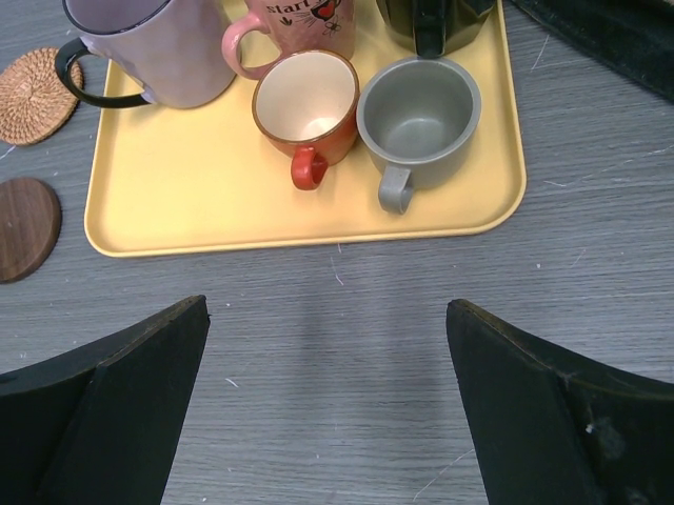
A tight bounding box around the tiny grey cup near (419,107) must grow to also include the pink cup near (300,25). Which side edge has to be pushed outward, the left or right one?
left
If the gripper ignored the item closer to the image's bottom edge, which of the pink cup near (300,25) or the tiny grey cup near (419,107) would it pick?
the pink cup
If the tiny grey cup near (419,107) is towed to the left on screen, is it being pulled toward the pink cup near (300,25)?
yes
